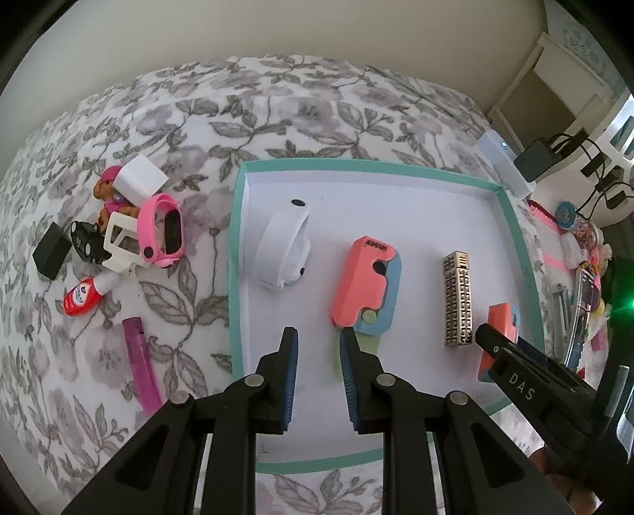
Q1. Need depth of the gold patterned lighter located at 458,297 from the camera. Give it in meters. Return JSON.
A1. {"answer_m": 0.174}

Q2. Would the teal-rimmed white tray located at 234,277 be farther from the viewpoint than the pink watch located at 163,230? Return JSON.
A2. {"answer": false}

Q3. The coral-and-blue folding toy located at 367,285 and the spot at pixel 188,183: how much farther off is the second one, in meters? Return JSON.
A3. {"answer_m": 0.035}

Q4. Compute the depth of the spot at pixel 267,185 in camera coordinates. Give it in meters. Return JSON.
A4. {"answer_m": 0.203}

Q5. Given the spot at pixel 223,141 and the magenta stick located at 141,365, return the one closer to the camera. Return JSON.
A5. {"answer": "magenta stick located at 141,365"}

